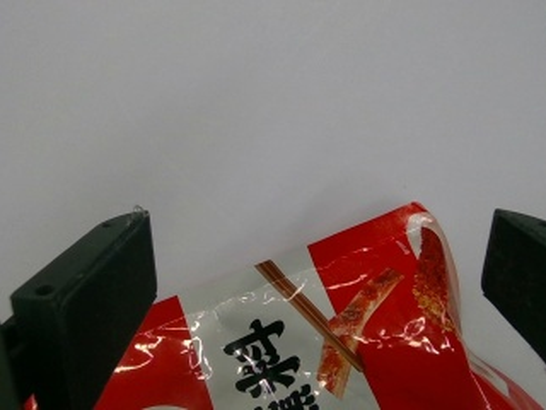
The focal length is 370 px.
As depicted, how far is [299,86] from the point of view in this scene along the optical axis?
1.005 feet

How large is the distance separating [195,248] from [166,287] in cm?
2.6

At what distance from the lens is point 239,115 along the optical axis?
27.4cm

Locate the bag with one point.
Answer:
[360,327]

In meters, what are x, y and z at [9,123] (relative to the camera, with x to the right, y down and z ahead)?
(-0.153, -0.047, 0.215)

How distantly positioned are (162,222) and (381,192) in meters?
0.151

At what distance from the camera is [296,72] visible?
12.19 inches

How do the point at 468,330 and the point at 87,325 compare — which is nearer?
the point at 87,325

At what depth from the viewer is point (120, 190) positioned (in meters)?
0.207

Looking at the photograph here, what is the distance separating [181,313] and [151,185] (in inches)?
3.25

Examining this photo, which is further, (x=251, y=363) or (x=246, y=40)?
(x=246, y=40)

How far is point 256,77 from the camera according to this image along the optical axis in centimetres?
30.7

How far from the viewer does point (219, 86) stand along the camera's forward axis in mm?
290

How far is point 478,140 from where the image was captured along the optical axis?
284mm

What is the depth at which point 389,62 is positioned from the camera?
0.984 feet

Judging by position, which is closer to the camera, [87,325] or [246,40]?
[87,325]

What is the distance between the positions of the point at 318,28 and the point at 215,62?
9.1 centimetres

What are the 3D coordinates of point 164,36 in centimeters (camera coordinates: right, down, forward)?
(-9.1, -14.2, 31.3)
